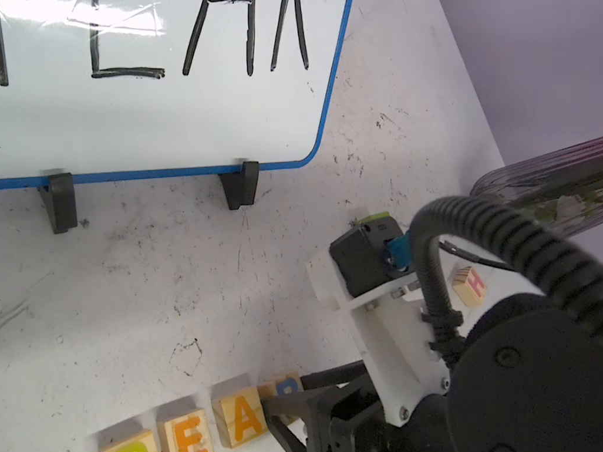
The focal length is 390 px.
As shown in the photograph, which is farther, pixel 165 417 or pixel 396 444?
pixel 165 417

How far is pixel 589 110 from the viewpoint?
0.659 m

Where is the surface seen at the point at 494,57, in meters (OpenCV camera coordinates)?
(0.280, -0.237, 0.724)

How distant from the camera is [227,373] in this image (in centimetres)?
27.0

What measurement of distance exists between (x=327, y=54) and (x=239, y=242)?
0.150 meters

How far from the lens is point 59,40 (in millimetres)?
193

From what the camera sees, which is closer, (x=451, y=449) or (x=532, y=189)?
(x=451, y=449)

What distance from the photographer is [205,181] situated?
31.2cm

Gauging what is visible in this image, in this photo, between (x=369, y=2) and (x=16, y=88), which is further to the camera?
(x=369, y=2)

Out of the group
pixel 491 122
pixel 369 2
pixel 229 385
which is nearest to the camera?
pixel 229 385

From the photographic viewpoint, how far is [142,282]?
25.0 cm

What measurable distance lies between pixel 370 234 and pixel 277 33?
6.19 inches

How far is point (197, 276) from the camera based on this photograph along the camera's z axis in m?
0.279

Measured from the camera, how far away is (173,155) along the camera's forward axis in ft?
0.860

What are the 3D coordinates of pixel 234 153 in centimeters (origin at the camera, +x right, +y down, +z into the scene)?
(-5.2, -5.0, 29.7)

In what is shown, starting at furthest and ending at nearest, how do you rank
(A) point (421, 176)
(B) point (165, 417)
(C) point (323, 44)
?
(A) point (421, 176) > (C) point (323, 44) > (B) point (165, 417)

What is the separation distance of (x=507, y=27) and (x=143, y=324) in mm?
700

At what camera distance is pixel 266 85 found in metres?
0.297

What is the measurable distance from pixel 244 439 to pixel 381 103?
15.42 inches

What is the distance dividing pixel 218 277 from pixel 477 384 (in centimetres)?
19.4

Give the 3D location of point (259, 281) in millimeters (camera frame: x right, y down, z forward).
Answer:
(-35, 42, 315)

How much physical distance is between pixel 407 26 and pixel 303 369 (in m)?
0.489

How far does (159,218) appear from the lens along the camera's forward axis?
0.275 metres
